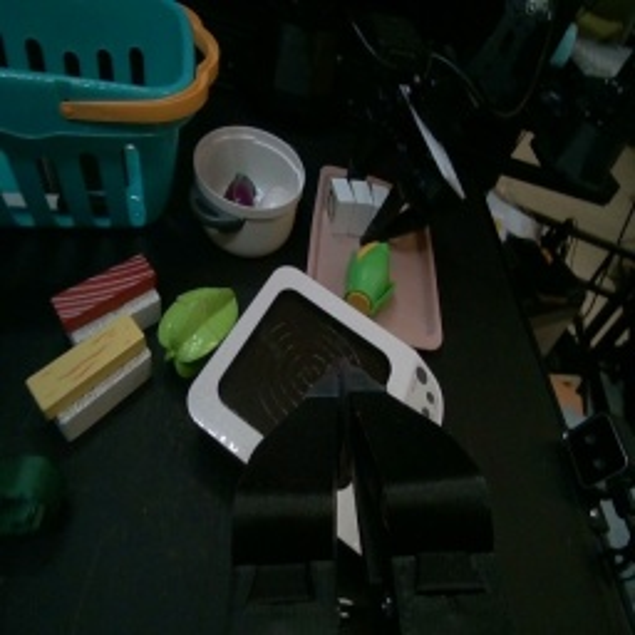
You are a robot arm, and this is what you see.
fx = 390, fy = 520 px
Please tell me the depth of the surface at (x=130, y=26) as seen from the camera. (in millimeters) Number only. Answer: 428
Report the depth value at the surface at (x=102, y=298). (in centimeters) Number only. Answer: 32
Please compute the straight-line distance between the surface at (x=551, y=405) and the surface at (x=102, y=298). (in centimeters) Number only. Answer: 45
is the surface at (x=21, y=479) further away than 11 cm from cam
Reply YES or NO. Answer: YES
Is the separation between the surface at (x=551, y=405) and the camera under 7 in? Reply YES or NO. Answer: NO
